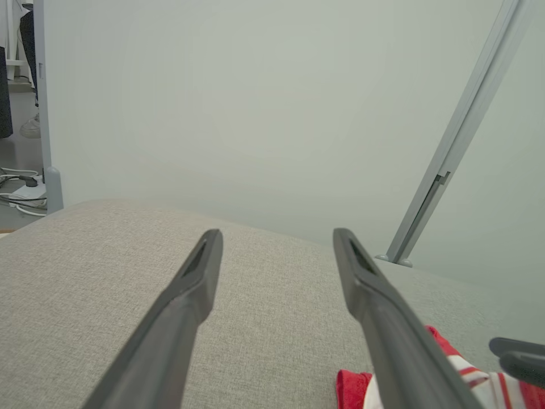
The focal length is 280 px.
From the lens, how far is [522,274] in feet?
2.317

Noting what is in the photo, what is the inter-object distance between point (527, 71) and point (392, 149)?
0.313 meters

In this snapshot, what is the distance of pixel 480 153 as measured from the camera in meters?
0.613

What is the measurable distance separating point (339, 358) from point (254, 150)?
50.3 centimetres

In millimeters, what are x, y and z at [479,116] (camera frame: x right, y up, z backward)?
(459, 195, -587)

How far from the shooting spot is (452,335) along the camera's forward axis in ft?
1.030

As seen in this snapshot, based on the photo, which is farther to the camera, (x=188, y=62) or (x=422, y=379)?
(x=188, y=62)

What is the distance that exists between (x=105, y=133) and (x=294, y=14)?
517 millimetres

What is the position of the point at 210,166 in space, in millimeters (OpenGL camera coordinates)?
(-151, 94, -693)

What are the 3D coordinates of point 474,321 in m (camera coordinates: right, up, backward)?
(0.263, -0.153, -0.351)

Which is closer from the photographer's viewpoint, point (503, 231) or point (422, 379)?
point (422, 379)

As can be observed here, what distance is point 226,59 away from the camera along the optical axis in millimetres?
594

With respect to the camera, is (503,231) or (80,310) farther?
(503,231)

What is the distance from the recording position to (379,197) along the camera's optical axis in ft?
2.234

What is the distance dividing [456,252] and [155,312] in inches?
32.69

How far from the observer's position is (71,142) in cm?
70.3

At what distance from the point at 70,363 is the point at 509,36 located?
85.4 centimetres

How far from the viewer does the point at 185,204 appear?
74.0 centimetres

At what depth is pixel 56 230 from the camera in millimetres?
356

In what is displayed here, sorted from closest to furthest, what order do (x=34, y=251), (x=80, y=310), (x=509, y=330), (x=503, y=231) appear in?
(x=80, y=310) → (x=34, y=251) → (x=509, y=330) → (x=503, y=231)

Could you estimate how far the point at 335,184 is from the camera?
0.679m

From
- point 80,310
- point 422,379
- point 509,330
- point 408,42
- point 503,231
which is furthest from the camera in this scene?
point 503,231

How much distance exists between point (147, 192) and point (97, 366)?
583mm
